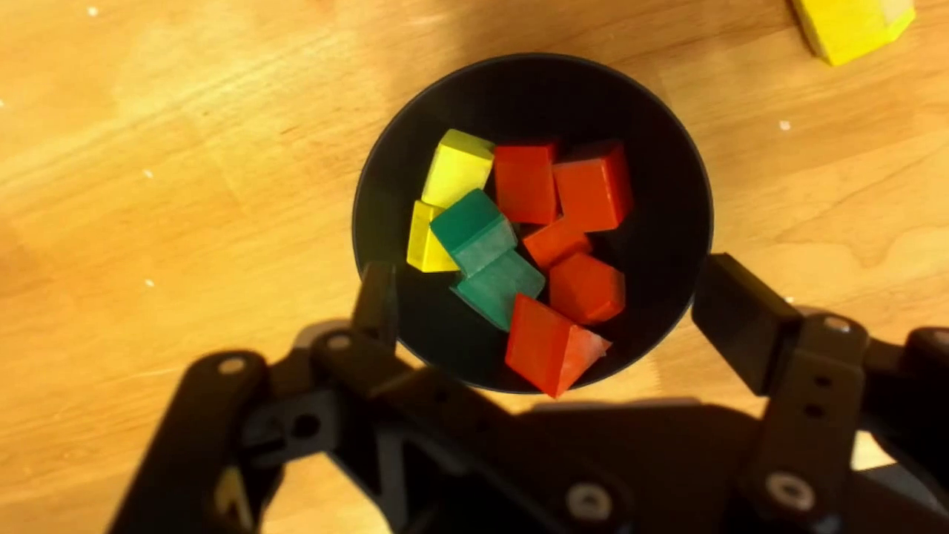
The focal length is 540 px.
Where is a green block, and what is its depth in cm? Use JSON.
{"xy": [508, 277], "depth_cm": 29.3}
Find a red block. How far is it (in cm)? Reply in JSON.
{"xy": [591, 173], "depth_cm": 25.9}
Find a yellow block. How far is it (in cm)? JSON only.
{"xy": [463, 160], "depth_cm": 27.8}
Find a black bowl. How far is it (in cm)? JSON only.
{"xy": [522, 97], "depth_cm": 28.0}
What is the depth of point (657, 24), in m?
0.279
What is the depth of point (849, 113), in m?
0.282
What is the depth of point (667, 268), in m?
0.276
